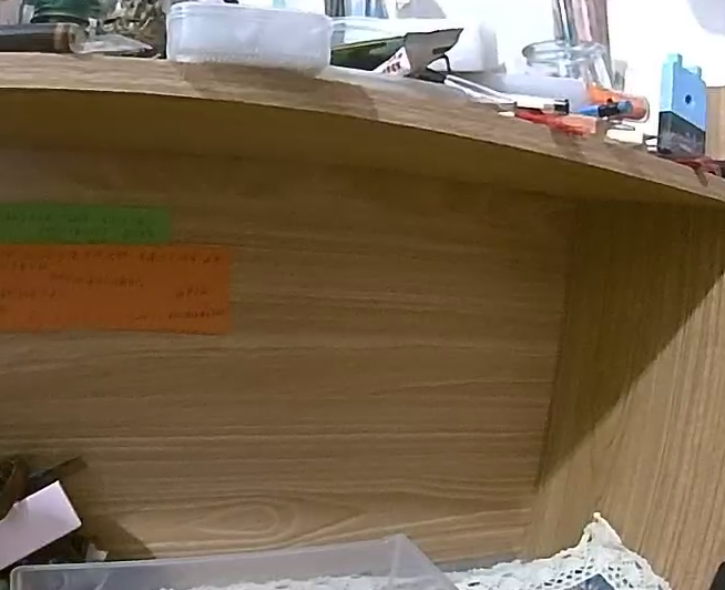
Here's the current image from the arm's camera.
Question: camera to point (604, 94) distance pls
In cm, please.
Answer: 40.6 cm.

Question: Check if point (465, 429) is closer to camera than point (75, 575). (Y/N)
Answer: N.

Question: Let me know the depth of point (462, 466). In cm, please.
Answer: 59.9 cm.

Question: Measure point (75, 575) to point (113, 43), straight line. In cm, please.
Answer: 28.6 cm.

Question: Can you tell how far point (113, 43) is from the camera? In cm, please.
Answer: 25.5 cm.

